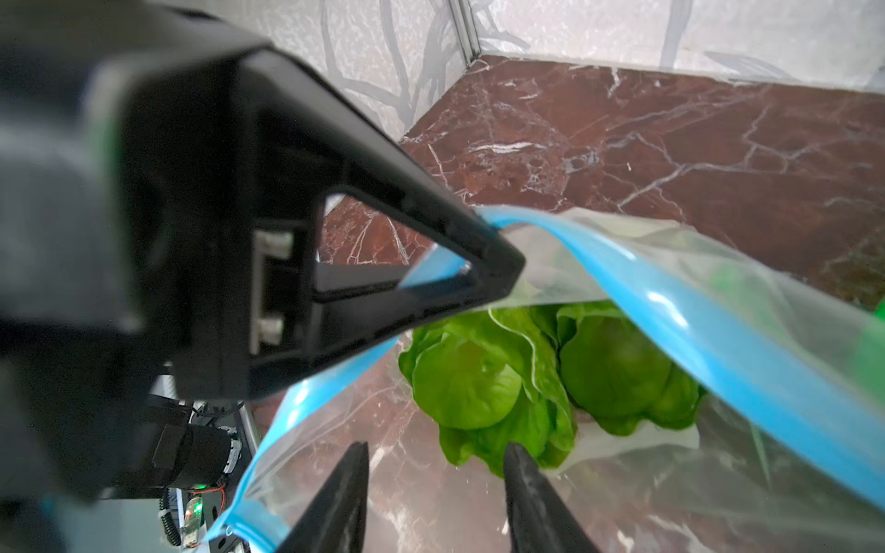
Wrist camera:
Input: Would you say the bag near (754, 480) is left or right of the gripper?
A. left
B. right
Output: B.
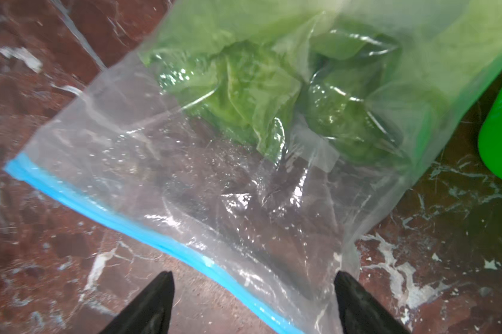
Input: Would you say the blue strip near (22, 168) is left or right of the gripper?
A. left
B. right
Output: A.
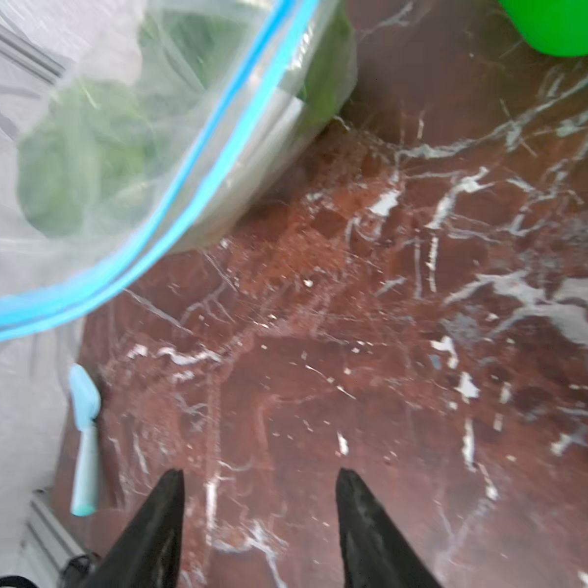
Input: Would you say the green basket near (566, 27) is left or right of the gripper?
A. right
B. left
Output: A.
